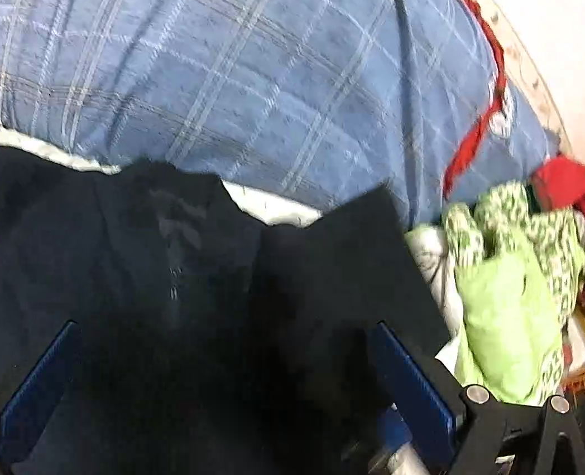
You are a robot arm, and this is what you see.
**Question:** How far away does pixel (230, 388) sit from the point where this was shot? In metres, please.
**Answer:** 0.298 metres

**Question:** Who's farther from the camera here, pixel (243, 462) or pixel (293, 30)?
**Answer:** pixel (293, 30)

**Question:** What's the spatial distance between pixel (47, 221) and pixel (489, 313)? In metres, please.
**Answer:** 0.640 metres

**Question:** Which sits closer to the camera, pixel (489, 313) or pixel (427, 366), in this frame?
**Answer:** pixel (427, 366)

